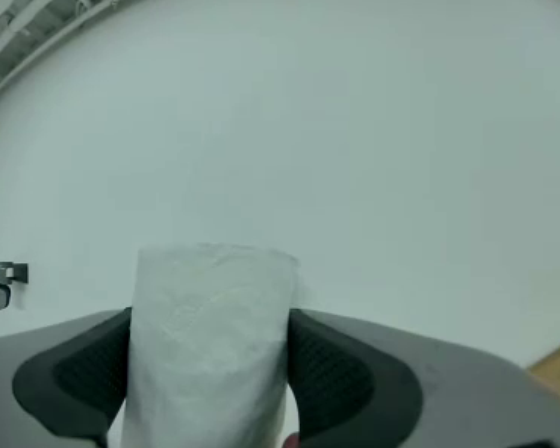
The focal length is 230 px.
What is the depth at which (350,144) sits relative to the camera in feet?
2.05

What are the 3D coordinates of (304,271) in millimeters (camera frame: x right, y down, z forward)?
(66, 122, 608)

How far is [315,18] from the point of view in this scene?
67.6 cm

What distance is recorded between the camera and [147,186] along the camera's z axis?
658mm

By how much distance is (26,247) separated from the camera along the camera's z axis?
0.69m

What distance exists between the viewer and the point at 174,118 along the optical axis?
2.215ft

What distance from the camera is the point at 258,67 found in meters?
0.67

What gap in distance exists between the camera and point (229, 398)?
0.247 ft

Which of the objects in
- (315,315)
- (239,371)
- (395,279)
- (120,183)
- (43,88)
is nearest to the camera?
(239,371)

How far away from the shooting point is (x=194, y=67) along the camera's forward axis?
69.3cm

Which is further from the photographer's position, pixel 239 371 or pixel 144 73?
pixel 144 73

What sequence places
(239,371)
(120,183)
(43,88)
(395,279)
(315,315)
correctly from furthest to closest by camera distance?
(43,88), (120,183), (395,279), (315,315), (239,371)

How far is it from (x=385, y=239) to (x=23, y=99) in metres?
2.32

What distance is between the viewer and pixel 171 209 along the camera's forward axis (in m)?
0.64

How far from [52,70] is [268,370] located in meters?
1.97

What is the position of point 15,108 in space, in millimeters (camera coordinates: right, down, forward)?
(-1935, -854, 826)

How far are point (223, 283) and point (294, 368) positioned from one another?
5.7 cm

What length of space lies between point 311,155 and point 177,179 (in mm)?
407

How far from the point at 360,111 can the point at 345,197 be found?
25.9 centimetres

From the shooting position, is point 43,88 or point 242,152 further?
point 43,88

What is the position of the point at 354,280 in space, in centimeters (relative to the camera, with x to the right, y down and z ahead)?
(19.1, 14.3, 59.9)

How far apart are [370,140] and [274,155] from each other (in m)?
0.27

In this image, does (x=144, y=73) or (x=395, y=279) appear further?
(x=144, y=73)
